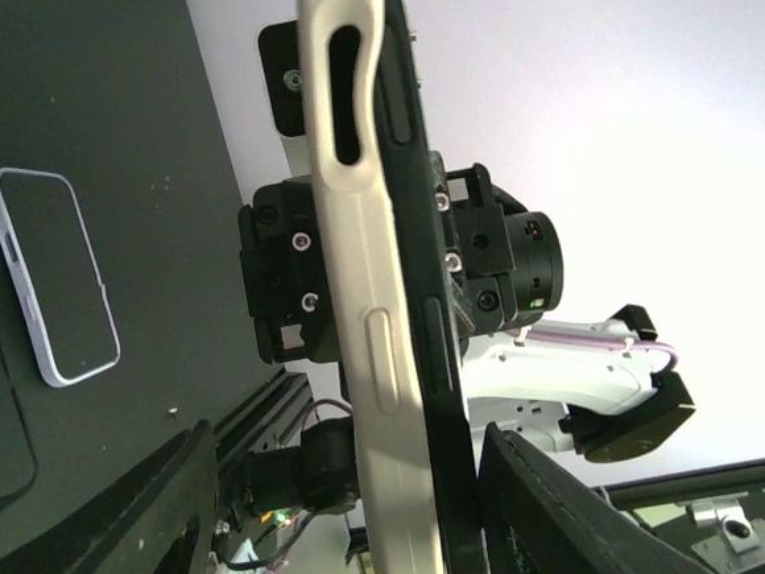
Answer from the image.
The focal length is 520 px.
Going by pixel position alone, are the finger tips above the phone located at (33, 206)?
No.
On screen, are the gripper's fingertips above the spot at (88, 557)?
Yes.
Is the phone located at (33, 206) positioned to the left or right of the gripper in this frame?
Left.
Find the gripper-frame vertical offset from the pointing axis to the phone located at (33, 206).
3.8 centimetres down.
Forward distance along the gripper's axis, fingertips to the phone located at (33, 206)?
About 26.7 centimetres.
